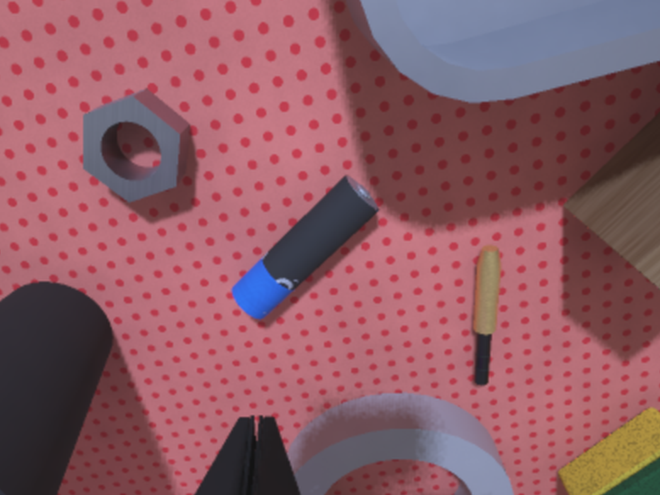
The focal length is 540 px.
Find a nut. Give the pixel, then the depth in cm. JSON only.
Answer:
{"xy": [112, 158], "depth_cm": 19.2}

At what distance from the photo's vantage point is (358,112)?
0.650ft

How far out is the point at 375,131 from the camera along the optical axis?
7.92 inches

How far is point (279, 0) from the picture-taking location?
18.3 centimetres

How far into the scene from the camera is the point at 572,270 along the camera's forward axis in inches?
8.95

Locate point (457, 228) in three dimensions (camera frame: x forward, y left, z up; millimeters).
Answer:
(218, -51, 7)

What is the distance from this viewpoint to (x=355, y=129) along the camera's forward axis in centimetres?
20.1

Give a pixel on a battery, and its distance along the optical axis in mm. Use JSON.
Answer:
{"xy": [304, 248], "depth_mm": 200}

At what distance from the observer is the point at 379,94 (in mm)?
196

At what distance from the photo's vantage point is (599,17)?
156mm

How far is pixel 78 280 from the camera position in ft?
0.732

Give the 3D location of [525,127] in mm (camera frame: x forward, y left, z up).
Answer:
(202, -71, 43)

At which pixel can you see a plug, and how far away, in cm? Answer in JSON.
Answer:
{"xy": [486, 309], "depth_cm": 22.3}
